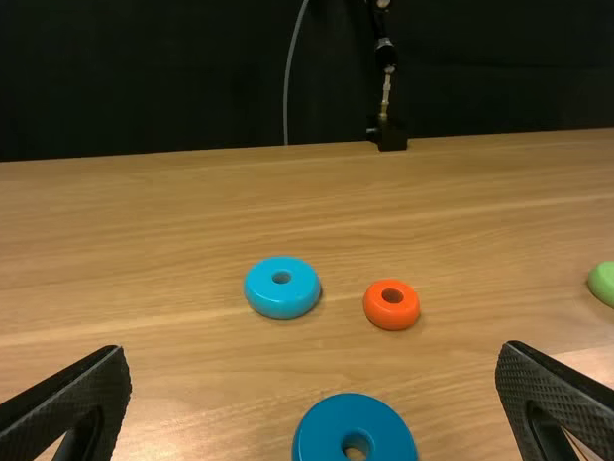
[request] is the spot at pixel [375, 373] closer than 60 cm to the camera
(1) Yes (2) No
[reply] (1) Yes
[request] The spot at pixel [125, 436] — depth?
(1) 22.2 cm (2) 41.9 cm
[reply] (1) 22.2 cm
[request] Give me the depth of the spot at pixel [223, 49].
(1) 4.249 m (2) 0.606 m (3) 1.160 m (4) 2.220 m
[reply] (2) 0.606 m
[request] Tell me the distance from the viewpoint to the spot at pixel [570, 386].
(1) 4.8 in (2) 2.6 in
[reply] (2) 2.6 in
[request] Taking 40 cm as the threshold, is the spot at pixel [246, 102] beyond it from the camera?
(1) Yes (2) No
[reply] (1) Yes
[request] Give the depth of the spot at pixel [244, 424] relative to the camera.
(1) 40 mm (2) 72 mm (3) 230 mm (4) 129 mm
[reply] (3) 230 mm
